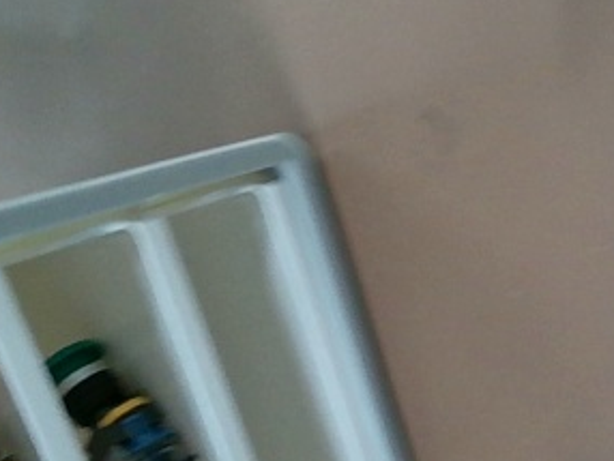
**Please tell me the depth of the surface at 16,67 as seen from the camera. Report lengths in centimeters.**
60.1

**Can you tell if the surface at 595,202 is closer to the camera than the surface at 492,419?**
Yes.

**Can you estimate how far the surface at 503,196 is from the surface at 595,202 (centimeters)?**
4.2

